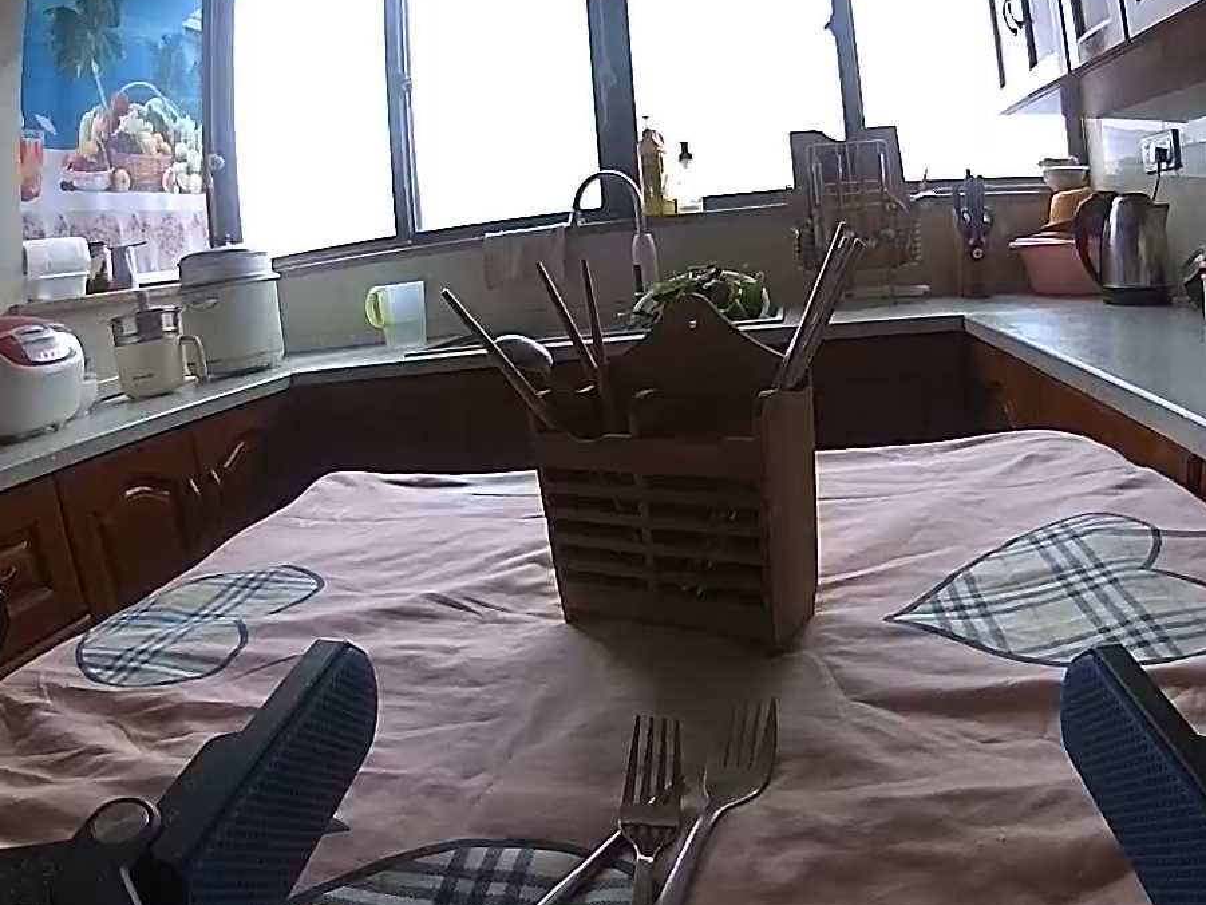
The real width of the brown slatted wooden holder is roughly 0.155 m.
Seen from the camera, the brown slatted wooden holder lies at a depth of 0.429 m.
